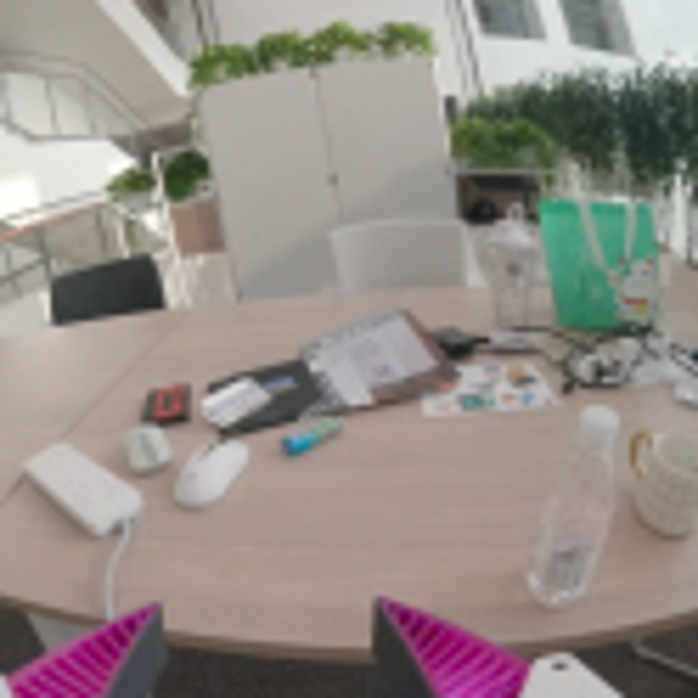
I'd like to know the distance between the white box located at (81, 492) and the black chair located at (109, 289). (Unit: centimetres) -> My estimate is 132.4 centimetres.
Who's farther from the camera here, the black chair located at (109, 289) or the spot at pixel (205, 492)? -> I'd go with the black chair located at (109, 289).
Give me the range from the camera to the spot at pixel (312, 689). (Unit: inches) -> Maybe 43.5 inches.
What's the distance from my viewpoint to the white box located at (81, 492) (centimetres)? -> Roughly 52.1 centimetres.
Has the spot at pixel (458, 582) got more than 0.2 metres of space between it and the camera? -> Yes
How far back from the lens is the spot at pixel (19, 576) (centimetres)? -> 41.5 centimetres, roughly.
